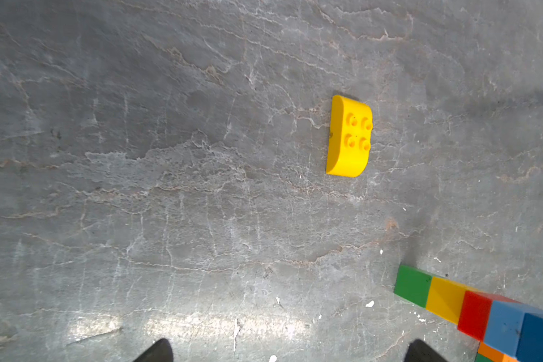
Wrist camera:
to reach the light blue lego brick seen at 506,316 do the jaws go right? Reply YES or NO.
YES

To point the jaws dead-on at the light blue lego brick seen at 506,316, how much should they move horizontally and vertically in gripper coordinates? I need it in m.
The sideways and vertical offset from the gripper's axis to the light blue lego brick seen at 506,316 is 0.156 m right and 0.054 m down.

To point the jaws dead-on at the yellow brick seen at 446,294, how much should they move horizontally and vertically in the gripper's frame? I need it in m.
To line the gripper up with the yellow brick seen at 446,294 in its own frame, it should move 0.143 m right and 0.075 m down.

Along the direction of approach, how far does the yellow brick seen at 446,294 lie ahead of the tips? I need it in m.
Estimated 0.103 m.

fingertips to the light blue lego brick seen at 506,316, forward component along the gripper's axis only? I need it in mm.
Estimated 61 mm.

